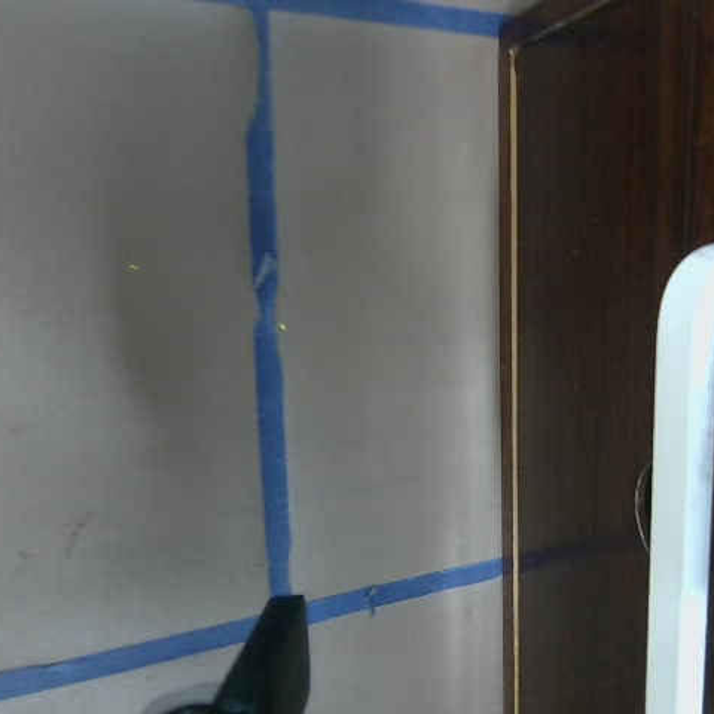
Input: Quick one: fingertip distance to the white handle in cm? No need to be exact. Format: JSON
Output: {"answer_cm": 9}
